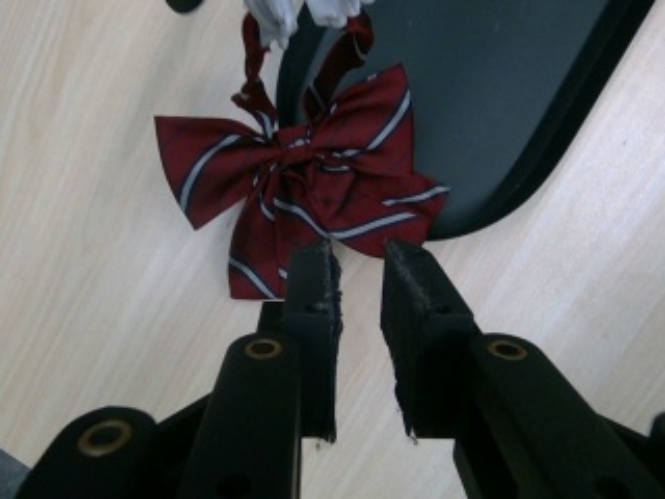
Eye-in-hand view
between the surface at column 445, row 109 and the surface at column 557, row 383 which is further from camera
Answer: the surface at column 445, row 109
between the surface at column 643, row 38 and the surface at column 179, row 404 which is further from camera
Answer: the surface at column 179, row 404
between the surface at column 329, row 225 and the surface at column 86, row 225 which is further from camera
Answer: the surface at column 86, row 225
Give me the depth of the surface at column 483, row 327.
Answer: 26.8 cm
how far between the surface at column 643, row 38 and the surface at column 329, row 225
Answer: 19.7 cm
